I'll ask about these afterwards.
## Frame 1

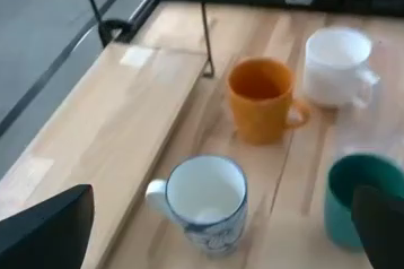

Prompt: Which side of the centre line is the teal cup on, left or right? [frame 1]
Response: right

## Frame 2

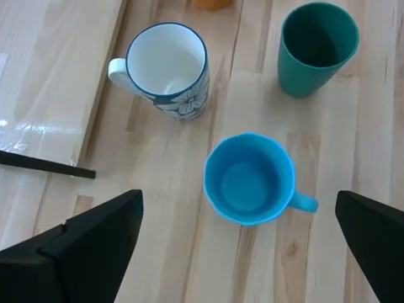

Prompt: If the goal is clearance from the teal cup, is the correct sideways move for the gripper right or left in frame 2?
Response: left

